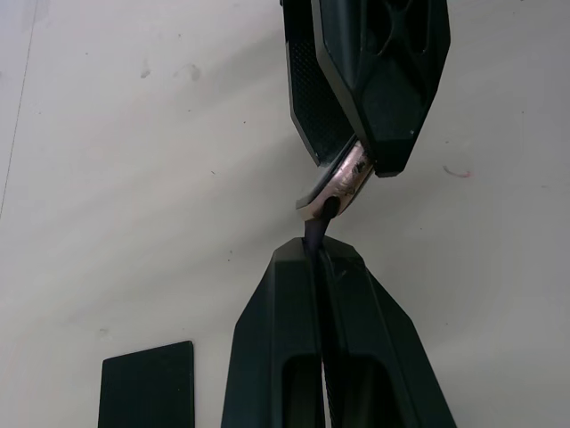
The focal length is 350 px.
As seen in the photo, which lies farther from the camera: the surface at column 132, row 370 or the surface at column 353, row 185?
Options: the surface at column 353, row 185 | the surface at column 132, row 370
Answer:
the surface at column 132, row 370
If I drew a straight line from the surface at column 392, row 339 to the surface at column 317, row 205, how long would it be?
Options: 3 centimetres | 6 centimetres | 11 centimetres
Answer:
3 centimetres
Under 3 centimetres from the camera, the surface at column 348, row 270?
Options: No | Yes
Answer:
No
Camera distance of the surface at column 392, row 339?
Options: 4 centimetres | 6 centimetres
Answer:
6 centimetres
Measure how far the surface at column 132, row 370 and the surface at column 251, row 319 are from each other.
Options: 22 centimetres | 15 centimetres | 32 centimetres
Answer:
15 centimetres
